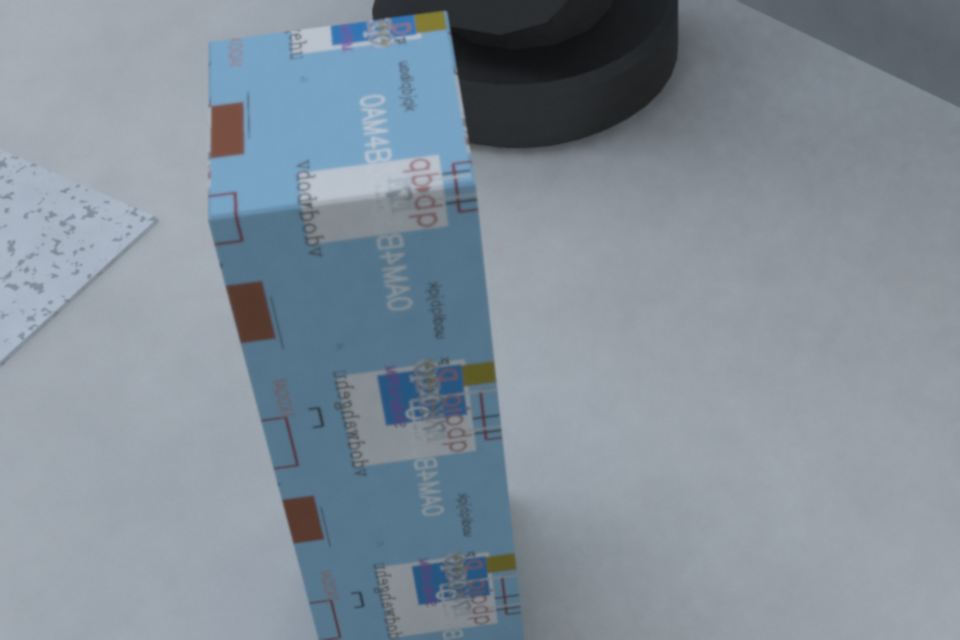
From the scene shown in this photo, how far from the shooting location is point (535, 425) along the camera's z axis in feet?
2.044

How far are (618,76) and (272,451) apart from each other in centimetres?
31.1

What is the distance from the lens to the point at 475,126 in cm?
72.5

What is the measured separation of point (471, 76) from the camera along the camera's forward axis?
2.347 ft

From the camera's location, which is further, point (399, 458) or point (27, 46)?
point (27, 46)

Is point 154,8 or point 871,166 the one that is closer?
point 871,166

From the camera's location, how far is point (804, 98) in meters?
0.743

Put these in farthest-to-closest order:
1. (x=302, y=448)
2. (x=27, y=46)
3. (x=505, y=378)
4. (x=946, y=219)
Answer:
(x=27, y=46) → (x=946, y=219) → (x=505, y=378) → (x=302, y=448)

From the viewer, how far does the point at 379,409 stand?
0.456 meters

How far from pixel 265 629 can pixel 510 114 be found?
0.844 ft

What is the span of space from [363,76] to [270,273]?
59 millimetres

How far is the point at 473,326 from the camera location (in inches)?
17.22

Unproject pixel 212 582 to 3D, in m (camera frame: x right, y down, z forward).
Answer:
(-0.093, 0.092, 0.585)

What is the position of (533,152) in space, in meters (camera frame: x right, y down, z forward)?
(0.023, -0.073, 0.731)

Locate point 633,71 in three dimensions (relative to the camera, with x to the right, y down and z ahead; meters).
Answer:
(0.066, -0.107, 0.721)

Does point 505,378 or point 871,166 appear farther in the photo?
point 871,166

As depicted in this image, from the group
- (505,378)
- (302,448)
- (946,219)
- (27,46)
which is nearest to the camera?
(302,448)

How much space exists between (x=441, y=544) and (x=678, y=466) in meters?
0.132

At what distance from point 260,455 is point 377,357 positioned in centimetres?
19.4

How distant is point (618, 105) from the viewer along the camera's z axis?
2.386ft

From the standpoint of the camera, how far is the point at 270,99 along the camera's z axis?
43.1 cm

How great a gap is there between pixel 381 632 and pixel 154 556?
0.106m

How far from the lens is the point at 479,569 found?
1.686ft
